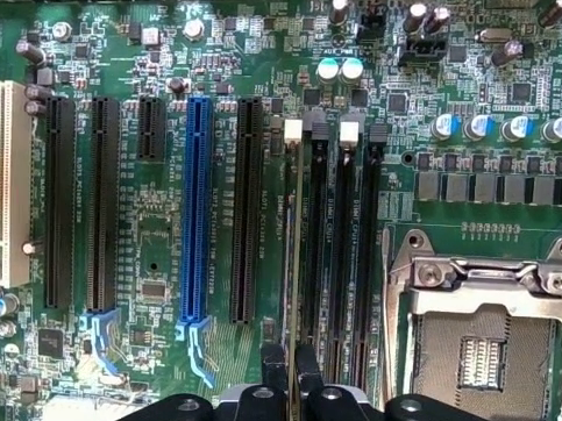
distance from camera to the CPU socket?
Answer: About 180 millimeters from the camera.
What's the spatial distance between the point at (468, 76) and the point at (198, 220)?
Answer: About 118 millimeters apart.
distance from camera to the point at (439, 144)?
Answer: 183 millimeters or so.
